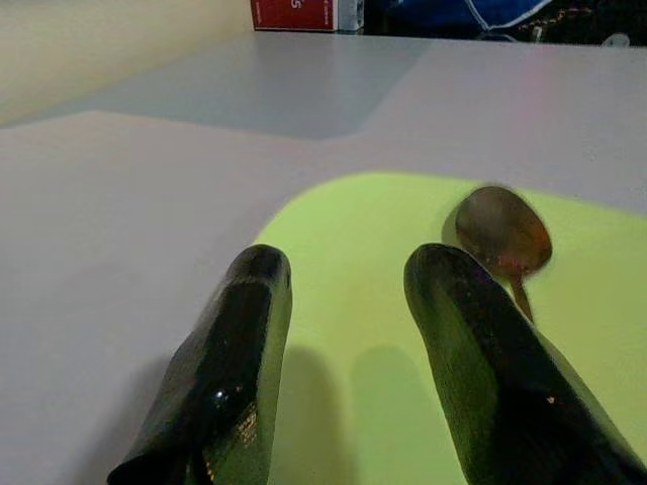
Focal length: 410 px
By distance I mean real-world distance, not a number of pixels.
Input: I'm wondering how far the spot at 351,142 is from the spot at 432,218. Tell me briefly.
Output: Best guess: 4.7 inches.
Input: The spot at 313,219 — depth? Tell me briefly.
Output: Looks like 7.8 inches.
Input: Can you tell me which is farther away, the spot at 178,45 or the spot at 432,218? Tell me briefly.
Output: My answer is the spot at 178,45.
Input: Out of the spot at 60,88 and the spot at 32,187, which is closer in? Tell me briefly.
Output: The spot at 32,187, I think.
